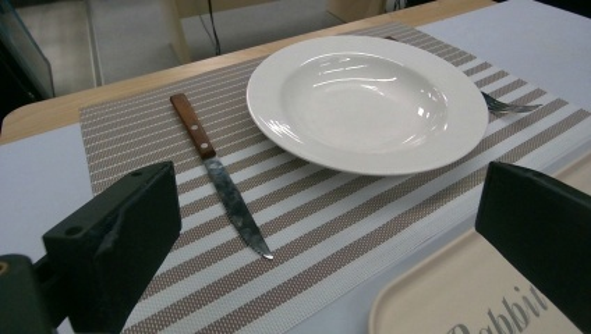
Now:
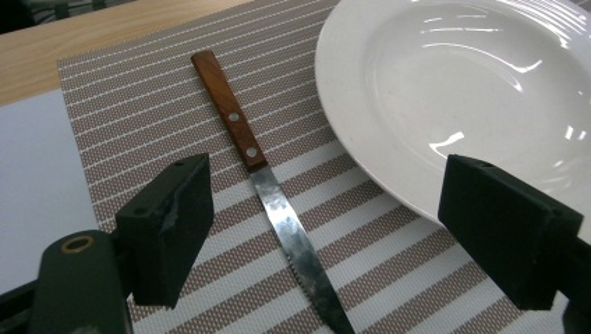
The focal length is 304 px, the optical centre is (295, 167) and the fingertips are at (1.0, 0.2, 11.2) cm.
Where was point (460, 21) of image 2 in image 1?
[341, 64]
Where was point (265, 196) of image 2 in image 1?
[212, 172]
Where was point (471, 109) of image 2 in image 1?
[356, 112]
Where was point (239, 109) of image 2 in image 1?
[199, 124]
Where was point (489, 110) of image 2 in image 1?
[368, 111]
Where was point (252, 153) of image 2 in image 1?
[205, 146]
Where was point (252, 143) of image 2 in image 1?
[205, 140]
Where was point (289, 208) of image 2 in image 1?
[229, 178]
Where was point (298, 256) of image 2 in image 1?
[232, 205]
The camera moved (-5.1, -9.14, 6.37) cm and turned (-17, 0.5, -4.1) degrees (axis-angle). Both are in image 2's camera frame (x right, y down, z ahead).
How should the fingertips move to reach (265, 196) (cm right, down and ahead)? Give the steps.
Same point in image 1: (212, 172)
Lens distortion: small
Without the rotation = (212, 172) rotated by (17, -0.5, 4.1) degrees = (209, 73)
Shift in y = 73 − 196 = -123 px
Pixels from centre = 73 − 167 = -94 px
Depth = (focal length × move down − pixels from centre × move ahead) / shift = (304 × (-9.14) − (-94) × 6.37) / (-123) = (-2778.56 − (-598.78)) / (-123) = -2179.78 / (-123) = 17.7 cm
Right of the camera = (x − centre x) × depth / focal length = (265 − 295) × 17.7 / 304 = -1.7 cm
Down from the camera = (y − centre y) × depth / focal length = (196 − 167) × 17.7 / 304 = 1.7 cm
From the fingertips = (right, down, depth) − fingertips = (-1.7, 1.7, 17.7) − (1.0, 0.2, 11.2) = (-2.7, 1.5, 6.5) cm
Between the fingers? no
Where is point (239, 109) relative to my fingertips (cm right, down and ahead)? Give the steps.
Same point in image 1: (199, 124)
Lens distortion: small
Without the rotation = (199, 124) rotated by (17, -0.5, 4.1) degrees = (194, 17)
Shift in y = 17 − 109 = -92 px
Pixels from centre = 17 − 167 = -150 px
Depth = (focal length × move down − pixels from centre × move ahead) / shift = (304 × (-9.14) − (-150) × 6.37) / (-92) = (-2778.56 − (-955.5)) / (-92) = -1823.06 / (-92) = 19.8 cm
Right of the camera = (x − centre x) × depth / focal length = (239 − 295) × 19.8 / 304 = -3.6 cm
Down from the camera = (y − centre y) × depth / focal length = (109 − 167) × 19.8 / 304 = -3.8 cm
From the fingertips = (right, down, depth) − fingertips = (-3.6, -3.8, 19.8) − (1.0, 0.2, 11.2) = (-4.6, -4.0, 8.6) cm
Between the fingers? no
